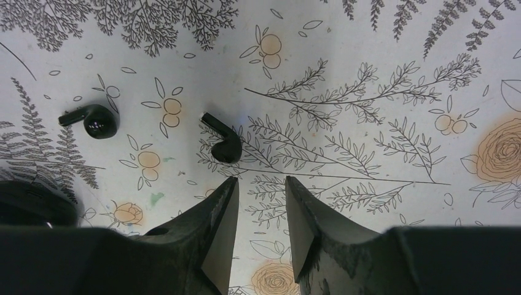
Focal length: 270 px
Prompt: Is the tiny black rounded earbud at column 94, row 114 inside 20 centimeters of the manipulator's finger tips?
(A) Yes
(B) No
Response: A

